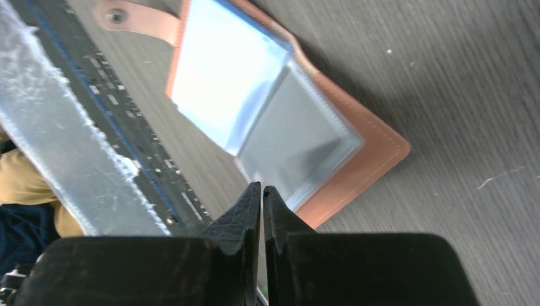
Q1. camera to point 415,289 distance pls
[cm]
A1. 3.0 cm

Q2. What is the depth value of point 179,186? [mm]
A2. 302 mm

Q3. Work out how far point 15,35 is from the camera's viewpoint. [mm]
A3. 347 mm

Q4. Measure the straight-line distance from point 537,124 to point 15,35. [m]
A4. 0.509 m

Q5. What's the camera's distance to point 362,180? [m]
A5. 0.149 m

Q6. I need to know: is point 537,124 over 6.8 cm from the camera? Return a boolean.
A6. true

